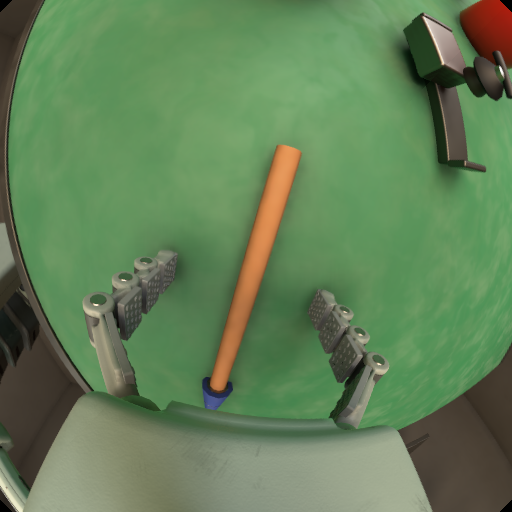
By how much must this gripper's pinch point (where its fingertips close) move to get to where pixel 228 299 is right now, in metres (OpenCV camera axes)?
(-0.014, 0.010, 0.009)

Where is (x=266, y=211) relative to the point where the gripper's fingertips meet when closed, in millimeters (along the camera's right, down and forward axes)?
(13, -49, -26)

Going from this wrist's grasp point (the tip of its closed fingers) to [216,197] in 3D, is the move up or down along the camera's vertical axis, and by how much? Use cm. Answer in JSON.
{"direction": "up", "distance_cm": 6.1}

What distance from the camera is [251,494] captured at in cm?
2.0

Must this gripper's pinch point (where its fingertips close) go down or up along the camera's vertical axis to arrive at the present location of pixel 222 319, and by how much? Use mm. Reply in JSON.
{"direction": "down", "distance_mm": 27}

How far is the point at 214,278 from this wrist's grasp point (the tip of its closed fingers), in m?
0.024

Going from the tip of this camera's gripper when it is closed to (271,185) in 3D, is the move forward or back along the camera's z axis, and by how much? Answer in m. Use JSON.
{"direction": "back", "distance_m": 0.030}

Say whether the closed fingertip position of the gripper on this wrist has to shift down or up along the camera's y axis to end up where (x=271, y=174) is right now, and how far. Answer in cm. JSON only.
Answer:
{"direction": "up", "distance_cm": 7.0}

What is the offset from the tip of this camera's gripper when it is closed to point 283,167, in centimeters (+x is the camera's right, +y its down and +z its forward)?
(2.3, -7.3, -3.5)

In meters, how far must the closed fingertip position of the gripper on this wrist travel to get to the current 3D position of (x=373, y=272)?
0.102

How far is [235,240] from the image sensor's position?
0.142 meters

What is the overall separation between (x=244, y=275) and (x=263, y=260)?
0.052ft

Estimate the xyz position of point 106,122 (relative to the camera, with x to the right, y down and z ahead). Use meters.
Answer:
(-0.112, -0.100, 0.109)

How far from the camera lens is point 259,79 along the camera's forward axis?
107 mm

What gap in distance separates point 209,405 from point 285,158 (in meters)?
0.229

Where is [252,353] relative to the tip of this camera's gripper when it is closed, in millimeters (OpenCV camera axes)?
(4, 64, 28)

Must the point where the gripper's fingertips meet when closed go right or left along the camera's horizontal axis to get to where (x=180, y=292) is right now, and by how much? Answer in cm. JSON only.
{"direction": "left", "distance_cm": 5.1}

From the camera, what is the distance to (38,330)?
0.402 metres

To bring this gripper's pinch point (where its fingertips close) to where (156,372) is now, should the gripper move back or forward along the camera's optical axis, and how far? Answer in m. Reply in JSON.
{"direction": "forward", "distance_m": 0.039}
